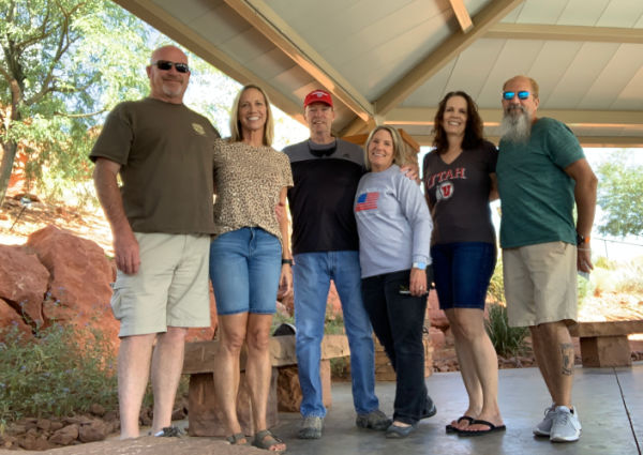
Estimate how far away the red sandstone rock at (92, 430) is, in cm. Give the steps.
Opposite edges: (78, 433), (111, 429)
True span ≈ 17.7 cm
Span in pixels = √((111 − 78)² + (433 − 429)²) = 33 px
Focal length ≈ 630 px
Depth = focal length × true span / span in pixels = 630 × 17.7 / 33 = 337.9 cm
